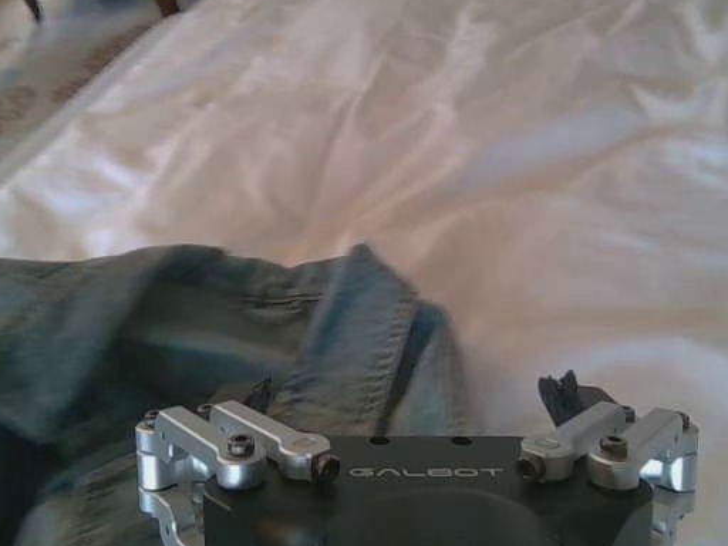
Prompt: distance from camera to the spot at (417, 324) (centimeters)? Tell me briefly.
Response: The distance from the camera to the spot at (417, 324) is 35.2 centimeters.

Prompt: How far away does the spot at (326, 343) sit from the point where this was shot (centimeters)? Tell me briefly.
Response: The spot at (326, 343) appears at a camera distance of 36.5 centimeters.

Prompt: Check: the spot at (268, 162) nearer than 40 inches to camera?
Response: yes

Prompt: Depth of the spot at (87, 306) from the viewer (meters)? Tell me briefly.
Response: Along the camera's viewing axis, the spot at (87, 306) is 0.349 meters out.

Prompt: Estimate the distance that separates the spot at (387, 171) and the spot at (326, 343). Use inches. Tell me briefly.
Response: The distance separating the spot at (387, 171) and the spot at (326, 343) is roughly 10.5 inches.

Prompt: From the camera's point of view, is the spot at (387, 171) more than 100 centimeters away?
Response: no

